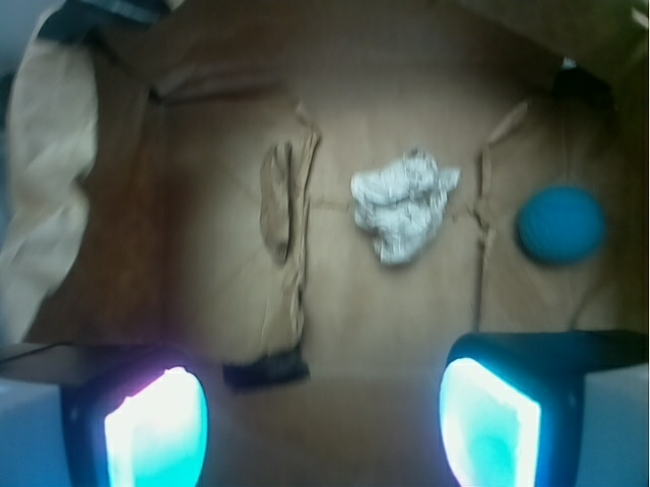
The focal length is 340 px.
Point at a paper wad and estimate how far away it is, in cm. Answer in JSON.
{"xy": [404, 202], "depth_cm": 15.3}
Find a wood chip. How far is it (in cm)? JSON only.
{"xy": [277, 200], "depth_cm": 17.3}
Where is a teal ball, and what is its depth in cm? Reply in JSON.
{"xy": [561, 223], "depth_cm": 15.5}
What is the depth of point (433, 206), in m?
0.158
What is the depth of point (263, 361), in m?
0.191
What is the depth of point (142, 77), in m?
0.165
